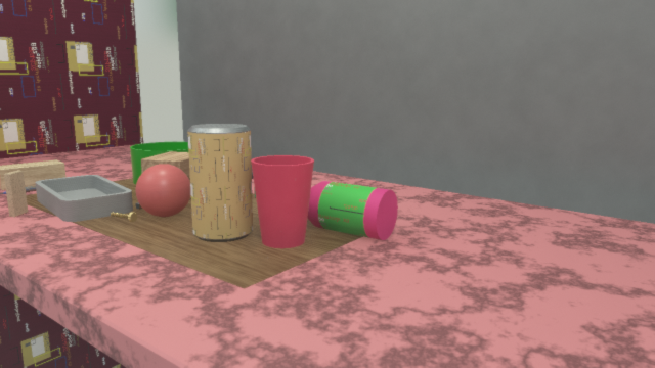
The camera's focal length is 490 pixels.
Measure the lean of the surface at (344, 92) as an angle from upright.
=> 0°
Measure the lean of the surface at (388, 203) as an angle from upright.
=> 0°
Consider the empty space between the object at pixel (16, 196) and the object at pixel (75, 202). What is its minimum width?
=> 1 inch
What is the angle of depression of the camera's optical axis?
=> 12°
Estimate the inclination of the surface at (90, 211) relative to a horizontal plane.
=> 90°
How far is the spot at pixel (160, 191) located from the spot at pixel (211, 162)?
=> 5 inches
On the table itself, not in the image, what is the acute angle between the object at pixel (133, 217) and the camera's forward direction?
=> 69°
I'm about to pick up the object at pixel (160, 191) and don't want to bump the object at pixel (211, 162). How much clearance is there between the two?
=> 2 inches
